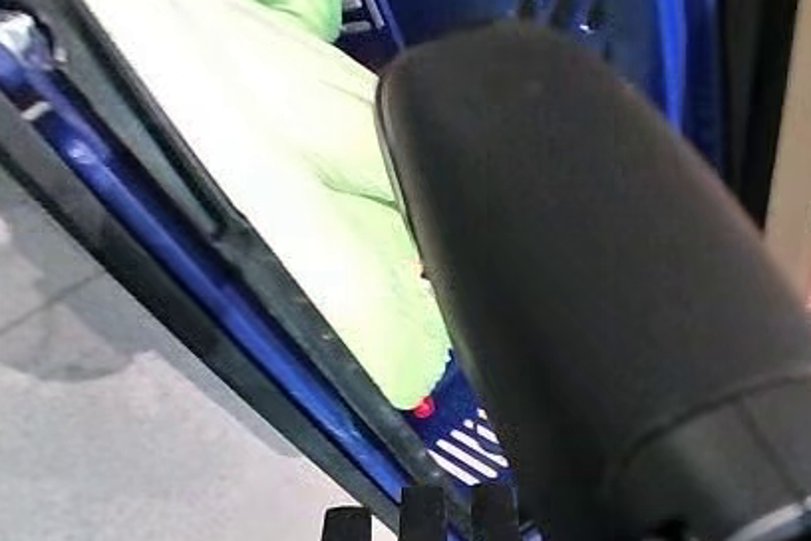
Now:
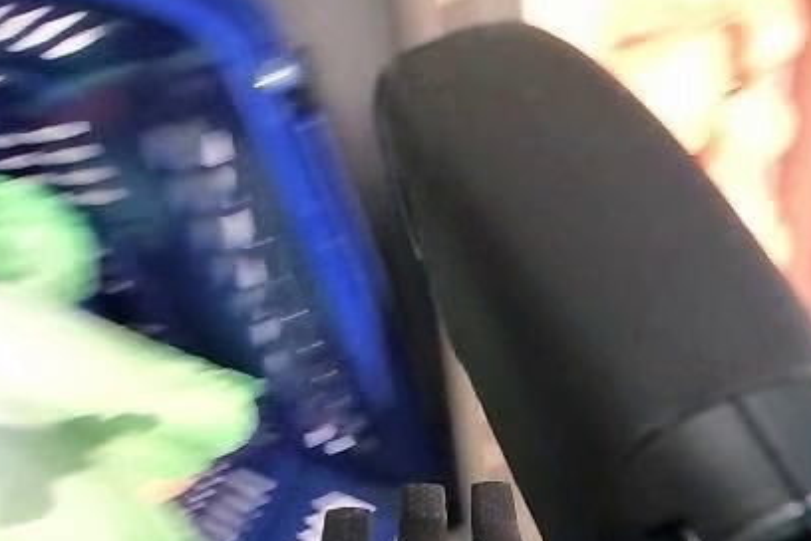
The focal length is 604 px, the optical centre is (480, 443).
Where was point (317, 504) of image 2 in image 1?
hidden
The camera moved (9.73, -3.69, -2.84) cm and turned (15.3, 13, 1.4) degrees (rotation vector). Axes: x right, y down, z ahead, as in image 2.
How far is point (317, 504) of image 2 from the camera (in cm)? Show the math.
Match in image 1: hidden, so can't triangulate
Depth by eye ≈ 50.7 cm
